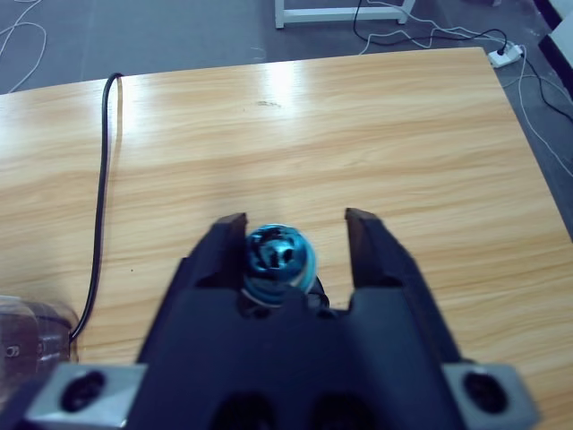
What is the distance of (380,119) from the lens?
1.272 ft

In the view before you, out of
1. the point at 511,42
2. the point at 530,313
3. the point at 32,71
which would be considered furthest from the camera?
the point at 511,42

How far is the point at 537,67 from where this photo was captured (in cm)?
148.7

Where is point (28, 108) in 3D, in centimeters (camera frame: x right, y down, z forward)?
(-38.0, -17.0, 36.6)

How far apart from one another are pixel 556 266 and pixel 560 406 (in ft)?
0.543

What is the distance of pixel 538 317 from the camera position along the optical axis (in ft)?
1.032

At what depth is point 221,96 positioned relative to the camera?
1.270 ft

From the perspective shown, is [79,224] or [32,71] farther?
[32,71]

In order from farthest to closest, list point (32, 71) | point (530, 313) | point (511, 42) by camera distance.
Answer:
point (511, 42) → point (32, 71) → point (530, 313)

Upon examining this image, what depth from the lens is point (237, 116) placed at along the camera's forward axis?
0.378 metres

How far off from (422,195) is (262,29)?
60.83 inches

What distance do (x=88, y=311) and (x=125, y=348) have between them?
2.33 inches

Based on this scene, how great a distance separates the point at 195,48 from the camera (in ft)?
4.532

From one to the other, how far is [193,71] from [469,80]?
0.431 metres

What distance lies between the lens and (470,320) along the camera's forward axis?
1.017 feet

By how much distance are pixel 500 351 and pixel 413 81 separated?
390 mm

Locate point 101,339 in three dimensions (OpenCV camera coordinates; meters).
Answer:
(-0.209, 0.122, 0.286)

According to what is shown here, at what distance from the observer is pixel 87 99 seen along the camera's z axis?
37.4cm

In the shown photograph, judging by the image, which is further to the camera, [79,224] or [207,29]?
[207,29]

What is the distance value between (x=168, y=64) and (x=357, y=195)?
1458mm

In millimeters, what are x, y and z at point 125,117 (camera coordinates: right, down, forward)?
(-235, -153, 369)

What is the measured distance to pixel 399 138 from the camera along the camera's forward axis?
0.380 meters

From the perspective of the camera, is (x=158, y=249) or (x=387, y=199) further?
(x=387, y=199)
